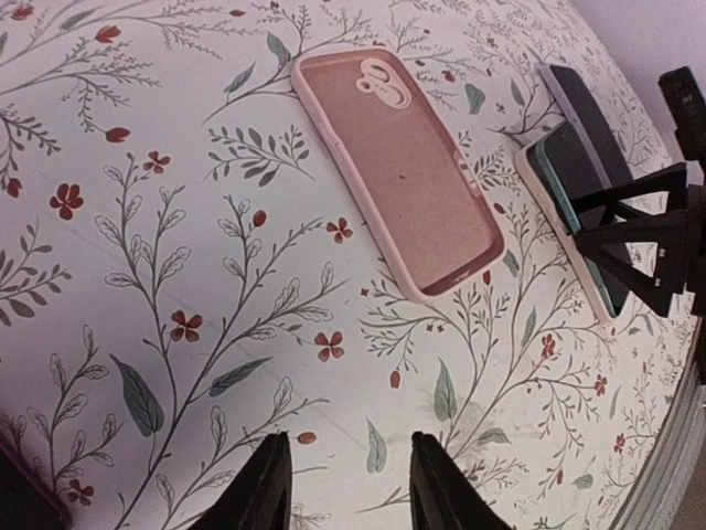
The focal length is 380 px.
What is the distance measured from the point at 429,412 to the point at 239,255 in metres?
0.12

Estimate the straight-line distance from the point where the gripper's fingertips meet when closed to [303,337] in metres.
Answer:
0.07

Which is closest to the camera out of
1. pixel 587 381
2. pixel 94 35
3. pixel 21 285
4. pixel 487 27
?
pixel 21 285

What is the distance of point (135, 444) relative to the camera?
0.12 meters

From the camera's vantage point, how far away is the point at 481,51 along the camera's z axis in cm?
27.6

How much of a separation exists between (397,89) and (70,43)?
0.662ft

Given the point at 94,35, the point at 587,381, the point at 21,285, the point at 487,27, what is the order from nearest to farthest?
the point at 21,285, the point at 94,35, the point at 587,381, the point at 487,27

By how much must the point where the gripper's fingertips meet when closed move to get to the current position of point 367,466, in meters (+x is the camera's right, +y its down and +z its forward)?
(0.008, 0.042, 0.060)

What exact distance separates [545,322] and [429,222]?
4.16 inches

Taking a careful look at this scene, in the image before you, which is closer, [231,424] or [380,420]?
[231,424]

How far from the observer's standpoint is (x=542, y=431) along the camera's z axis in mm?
196

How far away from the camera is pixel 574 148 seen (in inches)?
10.31

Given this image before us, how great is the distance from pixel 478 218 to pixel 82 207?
0.678 feet

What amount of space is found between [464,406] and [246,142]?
17.3cm

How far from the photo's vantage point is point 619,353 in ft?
0.81

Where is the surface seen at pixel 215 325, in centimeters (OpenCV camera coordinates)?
(-5.5, 2.7, 14.6)

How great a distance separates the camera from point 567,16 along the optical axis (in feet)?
1.38

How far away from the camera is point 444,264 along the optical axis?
0.635 feet

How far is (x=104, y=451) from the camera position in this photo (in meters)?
0.12

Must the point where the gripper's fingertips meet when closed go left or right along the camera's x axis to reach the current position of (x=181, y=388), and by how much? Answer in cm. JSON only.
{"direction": "left", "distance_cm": 6.7}

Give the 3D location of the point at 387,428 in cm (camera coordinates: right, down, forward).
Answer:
(1.8, 7.8, 16.2)

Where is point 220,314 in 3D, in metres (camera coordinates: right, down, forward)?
(-0.054, 0.022, 0.149)

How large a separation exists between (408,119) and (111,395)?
207 millimetres

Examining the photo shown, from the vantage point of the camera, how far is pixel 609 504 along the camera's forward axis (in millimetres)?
207

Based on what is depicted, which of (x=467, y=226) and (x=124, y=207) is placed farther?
(x=467, y=226)

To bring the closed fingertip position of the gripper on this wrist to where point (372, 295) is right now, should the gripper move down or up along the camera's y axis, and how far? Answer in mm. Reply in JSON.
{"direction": "up", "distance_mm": 35}

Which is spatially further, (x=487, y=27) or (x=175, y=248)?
(x=487, y=27)
